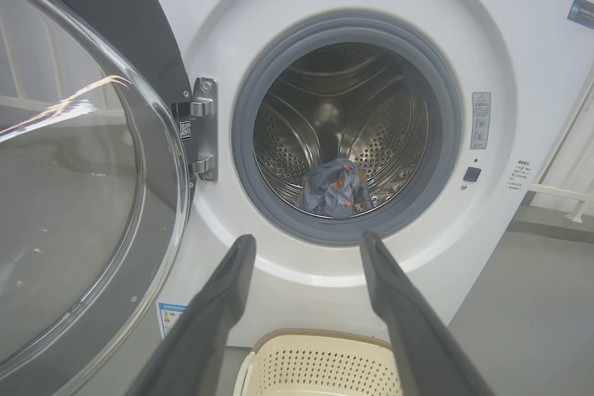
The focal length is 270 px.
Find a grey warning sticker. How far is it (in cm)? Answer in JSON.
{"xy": [480, 97], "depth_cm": 34.7}
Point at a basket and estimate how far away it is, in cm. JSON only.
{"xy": [304, 362], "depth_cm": 48.4}
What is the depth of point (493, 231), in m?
0.430
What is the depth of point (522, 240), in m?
1.169
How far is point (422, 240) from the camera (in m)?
0.451
